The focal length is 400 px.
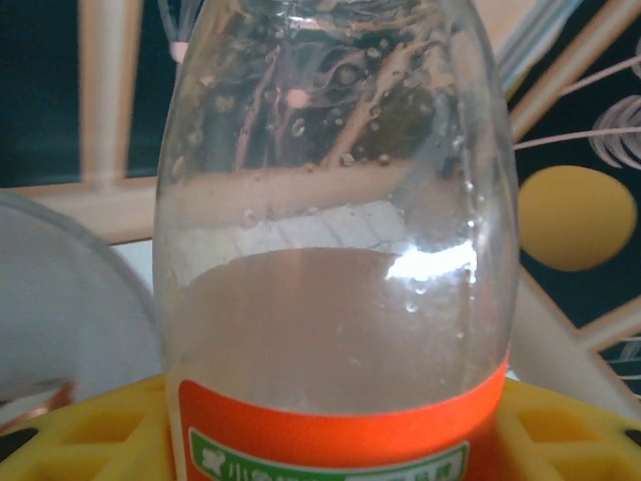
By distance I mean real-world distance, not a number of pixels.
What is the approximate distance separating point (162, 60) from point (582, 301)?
2.319 ft

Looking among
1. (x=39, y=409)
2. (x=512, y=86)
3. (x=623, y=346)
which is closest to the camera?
(x=39, y=409)

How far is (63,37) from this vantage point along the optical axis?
0.318 meters

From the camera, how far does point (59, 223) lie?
21.9 centimetres

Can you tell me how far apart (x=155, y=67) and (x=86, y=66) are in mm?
59

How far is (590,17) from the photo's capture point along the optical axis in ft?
1.896

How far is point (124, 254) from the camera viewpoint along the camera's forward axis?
1.744 feet

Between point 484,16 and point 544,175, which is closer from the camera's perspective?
point 484,16

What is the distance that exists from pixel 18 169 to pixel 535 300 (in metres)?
0.784

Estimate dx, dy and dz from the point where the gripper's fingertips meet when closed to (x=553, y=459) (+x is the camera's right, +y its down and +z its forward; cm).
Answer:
(3.3, -0.3, -3.6)

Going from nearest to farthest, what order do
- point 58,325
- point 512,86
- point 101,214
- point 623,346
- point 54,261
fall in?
point 54,261, point 58,325, point 101,214, point 623,346, point 512,86

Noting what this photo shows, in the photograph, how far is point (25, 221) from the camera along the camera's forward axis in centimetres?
21.4

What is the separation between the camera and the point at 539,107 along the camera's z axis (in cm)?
65.5

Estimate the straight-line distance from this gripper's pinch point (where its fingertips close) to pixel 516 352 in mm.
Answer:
780

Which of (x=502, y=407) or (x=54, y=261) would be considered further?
(x=54, y=261)

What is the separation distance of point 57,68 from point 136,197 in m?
0.189

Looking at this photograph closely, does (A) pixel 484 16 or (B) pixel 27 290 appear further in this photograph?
(A) pixel 484 16

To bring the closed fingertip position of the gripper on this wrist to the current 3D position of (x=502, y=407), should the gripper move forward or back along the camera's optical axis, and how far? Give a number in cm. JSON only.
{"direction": "back", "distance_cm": 2.3}

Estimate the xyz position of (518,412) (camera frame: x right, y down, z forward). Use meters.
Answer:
(0.036, 0.030, 0.070)

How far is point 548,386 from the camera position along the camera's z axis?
0.719 metres

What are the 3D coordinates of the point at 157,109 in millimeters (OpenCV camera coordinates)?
(-169, -140, 415)

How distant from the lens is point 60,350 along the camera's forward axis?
270mm

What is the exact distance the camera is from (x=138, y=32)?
13.52 inches

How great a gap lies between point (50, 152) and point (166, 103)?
124 mm

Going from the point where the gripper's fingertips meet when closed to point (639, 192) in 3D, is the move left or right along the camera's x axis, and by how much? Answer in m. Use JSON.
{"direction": "right", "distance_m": 0.467}

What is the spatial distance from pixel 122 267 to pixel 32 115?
23.9 centimetres

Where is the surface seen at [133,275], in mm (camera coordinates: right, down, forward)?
(-103, 18, 219)
